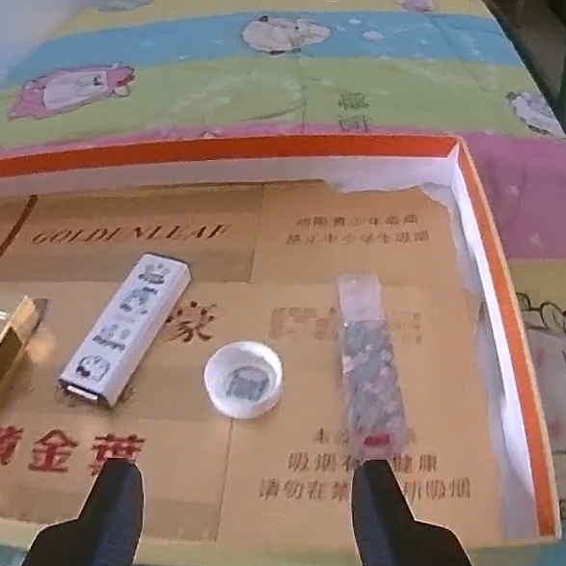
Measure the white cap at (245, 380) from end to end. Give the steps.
Actual span ≈ 3.1 cm
Edges: (204, 380), (282, 380)
Span in pixels = 282 - 204 = 78 px
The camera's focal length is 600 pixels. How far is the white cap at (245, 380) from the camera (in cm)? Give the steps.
Depth = focal length · actual span / span in pixels = 600 · 3.1 / 78 = 23.8 cm
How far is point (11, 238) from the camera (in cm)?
33.2
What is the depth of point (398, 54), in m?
0.46
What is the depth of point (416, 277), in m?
0.28
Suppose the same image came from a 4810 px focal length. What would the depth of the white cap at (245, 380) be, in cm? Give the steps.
Depth = focal length · actual span / span in pixels = 4810 · 3.1 / 78 = 191.2 cm
